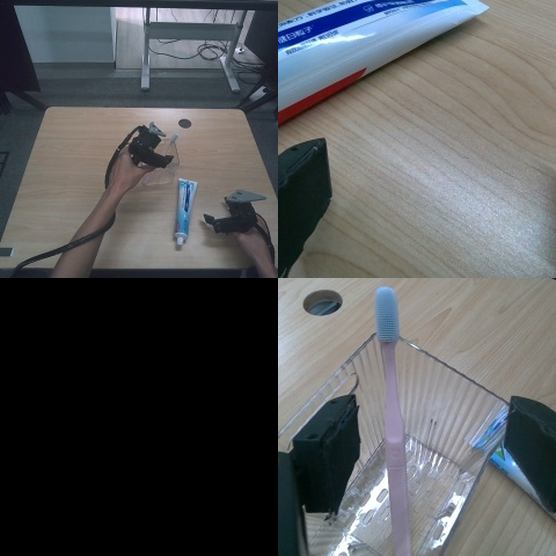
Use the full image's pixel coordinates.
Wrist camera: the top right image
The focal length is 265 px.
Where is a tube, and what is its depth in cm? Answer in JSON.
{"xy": [294, 53], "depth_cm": 10.9}
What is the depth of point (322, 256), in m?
0.097
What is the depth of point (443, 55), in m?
0.143
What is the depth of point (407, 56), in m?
0.144
